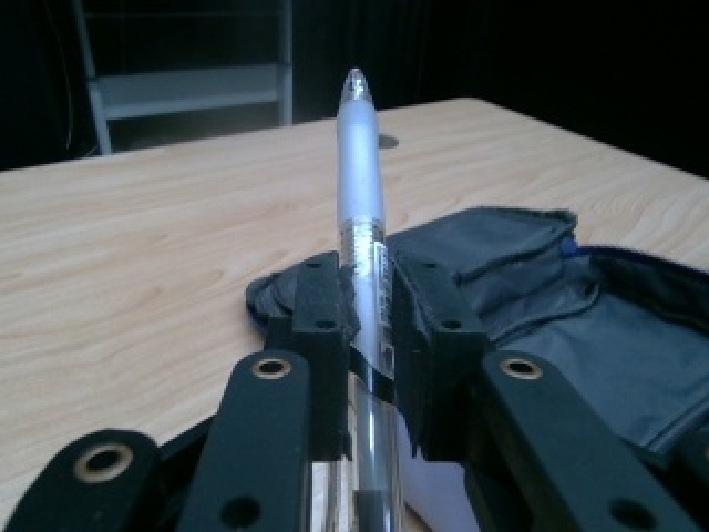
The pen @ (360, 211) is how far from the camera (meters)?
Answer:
About 0.132 meters.
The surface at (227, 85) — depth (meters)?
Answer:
Its depth is about 1.842 meters.
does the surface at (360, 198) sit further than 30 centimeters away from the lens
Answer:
nope
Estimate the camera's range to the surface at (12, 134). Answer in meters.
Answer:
1.248 meters, roughly.
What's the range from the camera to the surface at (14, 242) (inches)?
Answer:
The surface at (14, 242) sits about 12.9 inches away.
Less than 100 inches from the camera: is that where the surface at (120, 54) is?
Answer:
yep
